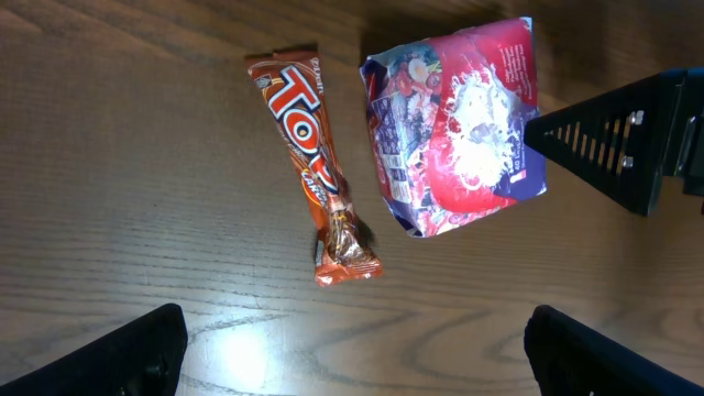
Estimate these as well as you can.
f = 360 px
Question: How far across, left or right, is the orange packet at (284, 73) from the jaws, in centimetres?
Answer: 4.6 cm to the left

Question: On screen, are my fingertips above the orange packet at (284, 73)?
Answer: no

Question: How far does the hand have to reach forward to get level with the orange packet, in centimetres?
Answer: 17.6 cm

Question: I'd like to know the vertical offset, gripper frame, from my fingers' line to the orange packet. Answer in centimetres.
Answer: 4.3 cm up

